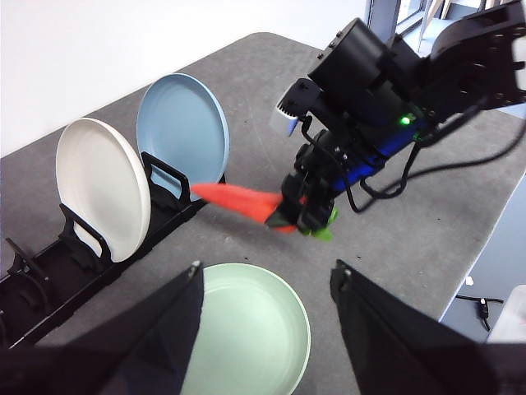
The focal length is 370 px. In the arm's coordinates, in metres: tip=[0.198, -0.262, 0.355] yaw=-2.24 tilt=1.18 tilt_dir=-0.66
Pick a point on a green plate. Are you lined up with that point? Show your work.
Green plate: pixel (251, 325)
Spot straight below the gripper: below the picture
Offset right in the picture ≈ -0.030 m
Offset up in the picture ≈ 0.159 m
Picture right, in the arm's axes = (cos(yaw), sin(yaw)) = (cos(-2.24), sin(-2.24)) = (-0.620, -0.784)
Picture up, in the arm's axes = (-sin(yaw), cos(yaw)) = (0.784, -0.620)
Move = offset right * picture right + offset up * picture up = -0.030 * (-0.620, -0.784) + 0.159 * (0.784, -0.620) = (0.143, -0.075) m
Target = tip + move = (0.198, -0.262) + (0.143, -0.075) = (0.341, -0.337) m
Length of the move = sqrt(0.143^2 + (-0.075)^2) = 0.161 m
Lined up (within 0.02 m)? 0.161 >= 0.02, so no
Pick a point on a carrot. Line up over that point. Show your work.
Carrot: pixel (237, 201)
Spot straight below the gripper: below the picture
Offset right in the picture ≈ -0.044 m
Offset up in the picture ≈ 0.266 m
Picture right, in the arm's axes = (cos(yaw), sin(yaw)) = (cos(-2.24), sin(-2.24)) = (-0.620, -0.784)
Picture up, in the arm's axes = (-sin(yaw), cos(yaw)) = (0.784, -0.620)
Move = offset right * picture right + offset up * picture up = -0.044 * (-0.620, -0.784) + 0.266 * (0.784, -0.620) = (0.236, -0.130) m
Target = tip + move = (0.198, -0.262) + (0.236, -0.130) = (0.434, -0.392) m
Length of the move = sqrt(0.236^2 + (-0.130)^2) = 0.269 m
Already lined up (within 0.02 m)? 0.269 >= 0.02, so no
